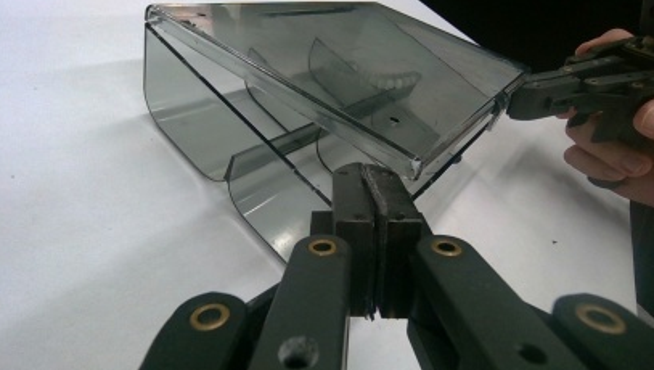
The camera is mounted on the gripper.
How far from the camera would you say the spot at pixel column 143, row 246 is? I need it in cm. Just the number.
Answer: 12
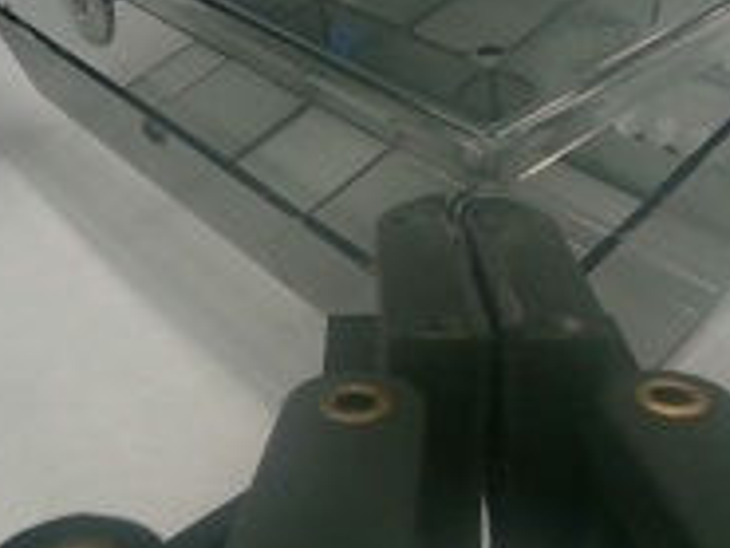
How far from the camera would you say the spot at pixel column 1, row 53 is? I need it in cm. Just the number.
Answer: 29
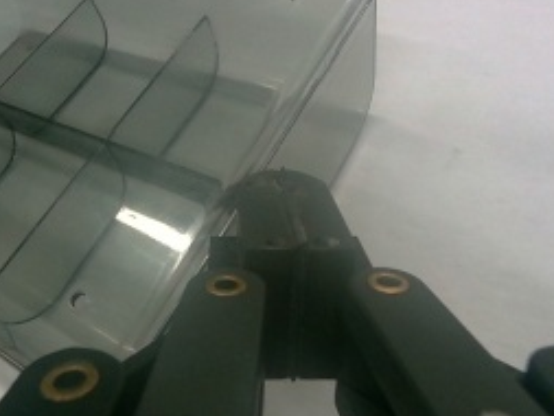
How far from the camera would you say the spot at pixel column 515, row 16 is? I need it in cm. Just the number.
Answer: 18
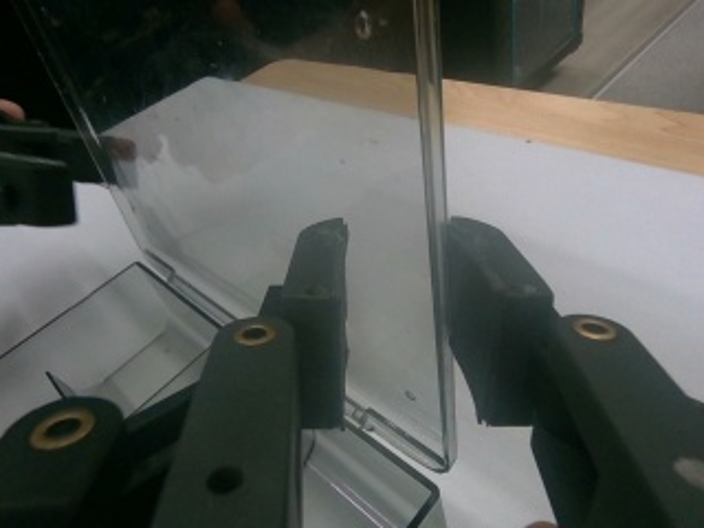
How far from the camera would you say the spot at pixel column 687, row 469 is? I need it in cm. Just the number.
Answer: 4
